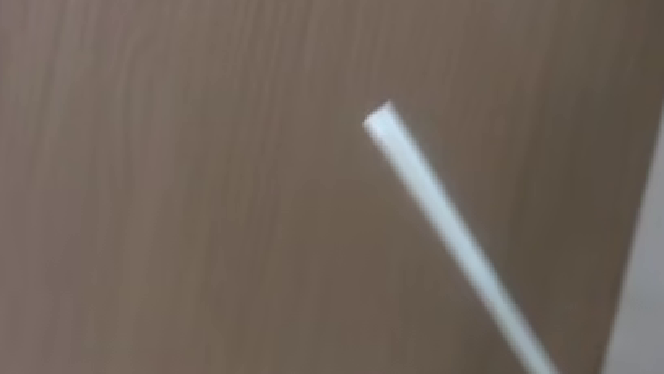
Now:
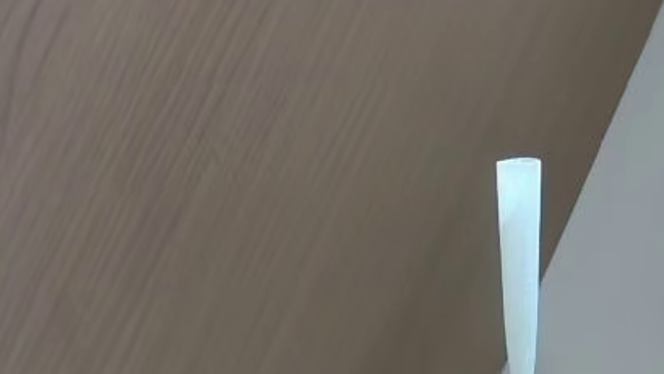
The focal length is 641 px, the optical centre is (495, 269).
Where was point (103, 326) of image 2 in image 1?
[235, 313]
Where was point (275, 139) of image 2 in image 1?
[338, 137]
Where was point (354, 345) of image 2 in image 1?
[454, 305]
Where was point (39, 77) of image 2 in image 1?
[145, 128]
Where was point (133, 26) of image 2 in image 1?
[203, 72]
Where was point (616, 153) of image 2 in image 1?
out of view
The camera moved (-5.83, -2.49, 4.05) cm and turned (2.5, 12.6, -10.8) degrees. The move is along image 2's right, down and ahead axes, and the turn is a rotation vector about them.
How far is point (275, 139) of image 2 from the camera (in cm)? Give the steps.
Same point in image 1: (338, 137)
Lens distortion: small
With the camera's turn undone = (338, 137) rotated by (-2.5, -12.6, 10.8) degrees = (209, 114)
Disparity in x = 209 − 275 = -66 px
Pixels from centre = 209 − 495 = -286 px
Depth = (focal length × move right − pixels from centre × move ahead) ÷ disparity = (641 × (-5.83) − (-286) × 4.05) ÷ (-66) = (-3737.03 − (-1158.3)) ÷ (-66) = -2578.73 ÷ (-66) = 39.1 cm
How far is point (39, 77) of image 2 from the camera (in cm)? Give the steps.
Same point in image 1: (145, 128)
Lens distortion: small
With the camera's turn undone = (145, 128) rotated by (-2.5, -12.6, 10.8) degrees = (-22, 51)
Disparity in x = -22 − 39 = -61 px
Pixels from centre = -22 − 495 = -517 px
Depth = (focal length × move right − pixels from centre × move ahead) ÷ disparity = (641 × (-5.83) − (-517) × 4.05) ÷ (-61) = (-3737.03 − (-2093.85)) ÷ (-61) = -1643.18 ÷ (-61) = 26.9 cm
